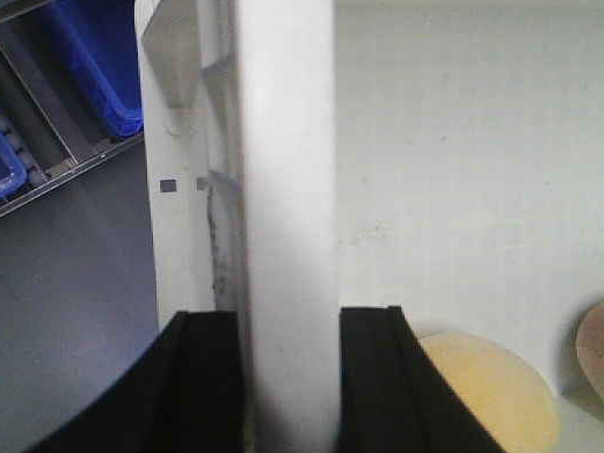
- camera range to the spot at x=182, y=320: 104 millimeters
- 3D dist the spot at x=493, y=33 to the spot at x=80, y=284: 992 millimeters
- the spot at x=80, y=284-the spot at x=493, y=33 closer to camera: the spot at x=493, y=33
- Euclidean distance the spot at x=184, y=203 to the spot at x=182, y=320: 129 millimeters
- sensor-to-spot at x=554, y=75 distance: 360 millimeters
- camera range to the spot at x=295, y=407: 88 millimeters
